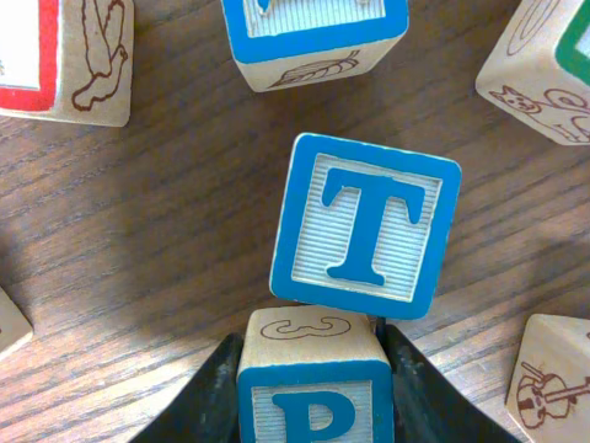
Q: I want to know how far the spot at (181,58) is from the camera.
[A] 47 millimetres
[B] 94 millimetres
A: [B]
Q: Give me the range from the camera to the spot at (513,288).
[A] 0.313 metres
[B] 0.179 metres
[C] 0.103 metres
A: [C]
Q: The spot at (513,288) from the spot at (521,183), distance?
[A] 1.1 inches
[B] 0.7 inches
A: [A]
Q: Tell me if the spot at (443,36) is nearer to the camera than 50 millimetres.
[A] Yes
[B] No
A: [B]
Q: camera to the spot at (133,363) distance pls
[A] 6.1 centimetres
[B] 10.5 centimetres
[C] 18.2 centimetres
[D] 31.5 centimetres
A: [B]
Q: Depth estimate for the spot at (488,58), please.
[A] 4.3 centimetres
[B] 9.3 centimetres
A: [B]
